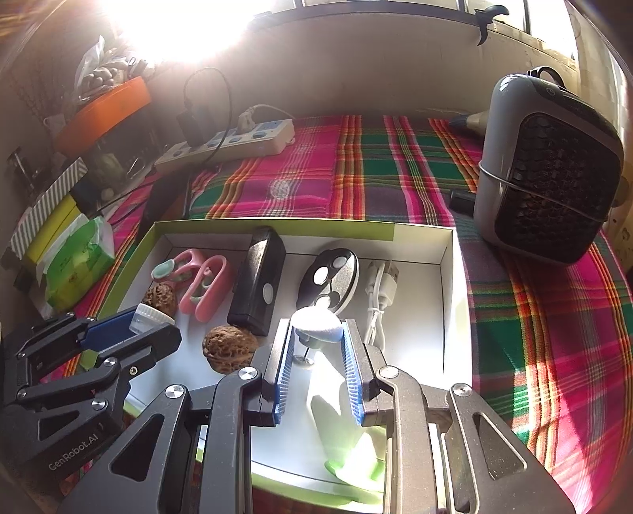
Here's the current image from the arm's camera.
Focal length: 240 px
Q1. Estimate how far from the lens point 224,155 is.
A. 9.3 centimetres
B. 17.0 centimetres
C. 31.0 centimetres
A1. C

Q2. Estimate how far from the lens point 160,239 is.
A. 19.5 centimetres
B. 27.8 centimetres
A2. A

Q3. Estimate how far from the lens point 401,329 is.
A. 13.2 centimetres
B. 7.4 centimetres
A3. A

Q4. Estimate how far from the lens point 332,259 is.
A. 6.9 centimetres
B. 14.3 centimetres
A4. B

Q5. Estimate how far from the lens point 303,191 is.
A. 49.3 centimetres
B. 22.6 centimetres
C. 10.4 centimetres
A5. B

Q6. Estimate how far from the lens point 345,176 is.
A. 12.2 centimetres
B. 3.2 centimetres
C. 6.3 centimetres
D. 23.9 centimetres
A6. D

